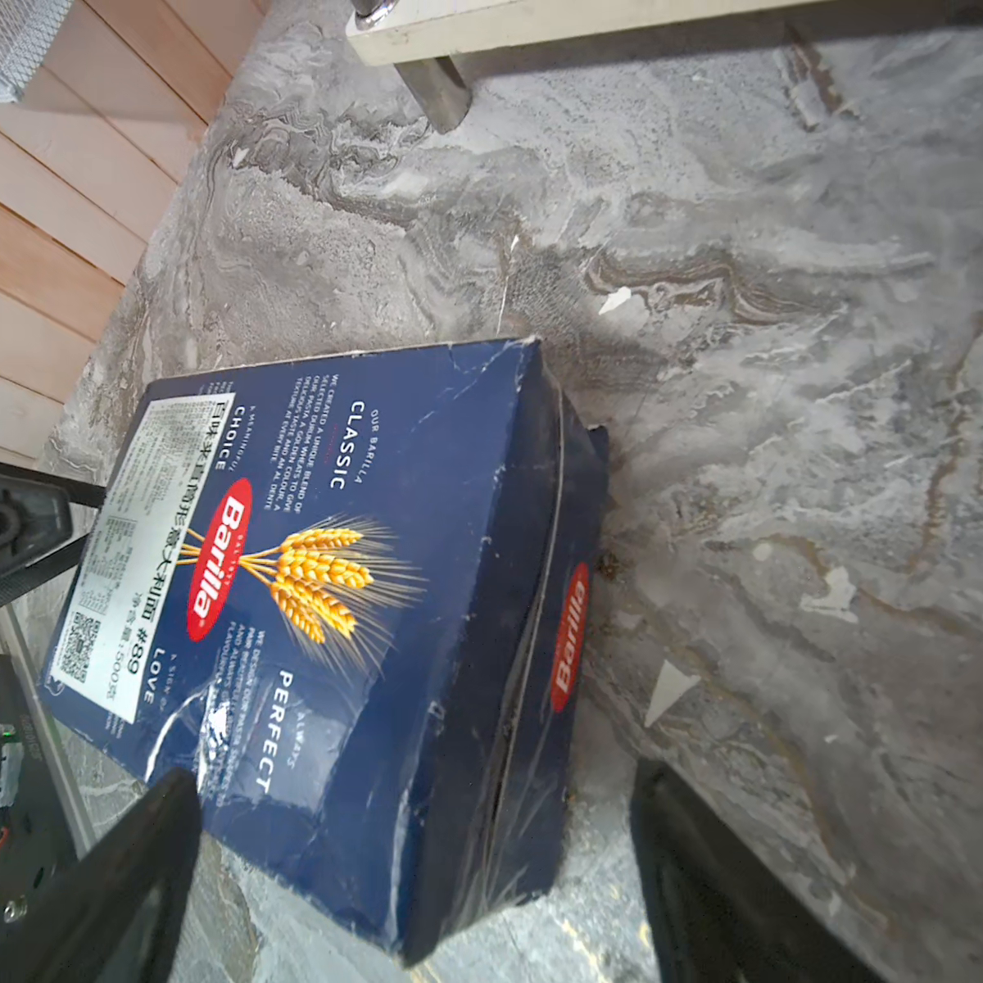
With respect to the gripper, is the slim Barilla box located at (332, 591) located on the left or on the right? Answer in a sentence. To center on the slim Barilla box located at (332, 591), the arm must translate left.
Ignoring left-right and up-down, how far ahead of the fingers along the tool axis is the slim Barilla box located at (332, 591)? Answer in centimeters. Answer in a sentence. In the gripper's forward direction, the gap from the tips to the slim Barilla box located at (332, 591) measures 5.6 cm.
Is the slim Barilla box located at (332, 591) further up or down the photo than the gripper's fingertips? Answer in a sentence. The slim Barilla box located at (332, 591) is further up in the photo.
